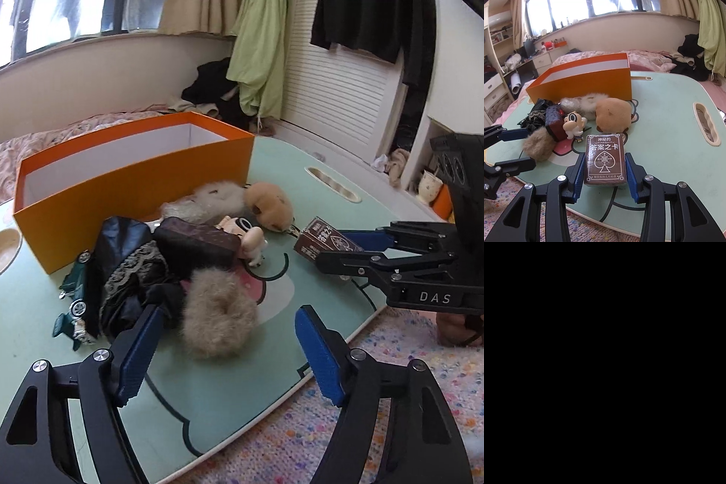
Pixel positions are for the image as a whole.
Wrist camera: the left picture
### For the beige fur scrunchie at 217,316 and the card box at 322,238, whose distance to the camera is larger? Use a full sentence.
Of the two, the beige fur scrunchie at 217,316 and the card box at 322,238, the farther is the card box.

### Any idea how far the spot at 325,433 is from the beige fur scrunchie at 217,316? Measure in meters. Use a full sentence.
Measured in 3D, the distance from the spot at 325,433 to the beige fur scrunchie at 217,316 is 0.102 m.

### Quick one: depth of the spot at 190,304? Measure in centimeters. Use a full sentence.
From where the picture was taken, the spot at 190,304 is about 11.8 cm away.

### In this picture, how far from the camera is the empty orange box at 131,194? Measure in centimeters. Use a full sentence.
The empty orange box at 131,194 sits 15.9 cm from the camera.

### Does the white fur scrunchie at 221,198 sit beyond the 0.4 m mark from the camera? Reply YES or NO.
NO

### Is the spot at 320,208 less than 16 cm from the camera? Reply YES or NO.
NO

